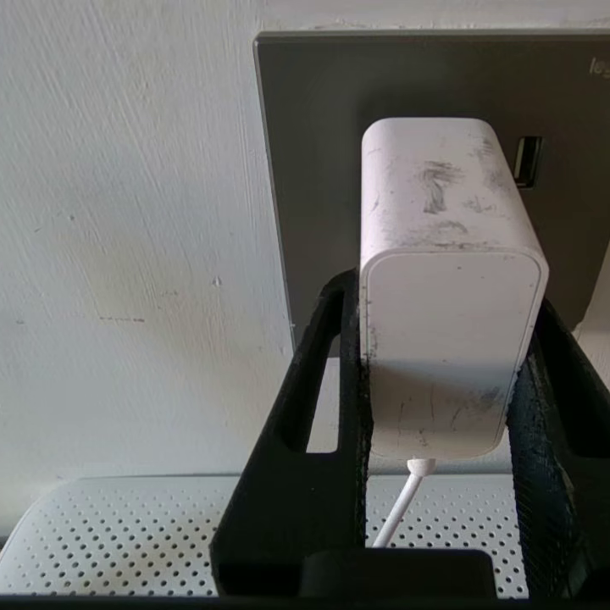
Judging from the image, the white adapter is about 7.0 cm long.
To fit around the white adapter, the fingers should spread 3.0 cm.
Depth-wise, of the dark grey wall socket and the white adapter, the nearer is the white adapter.
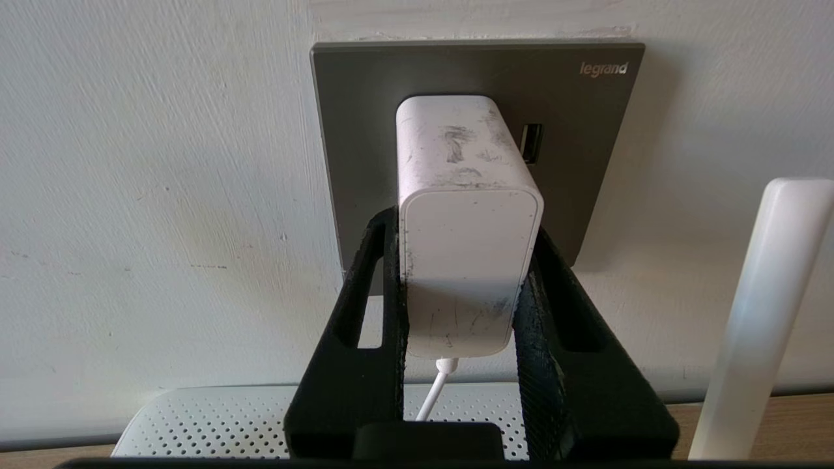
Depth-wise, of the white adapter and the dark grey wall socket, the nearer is the white adapter.
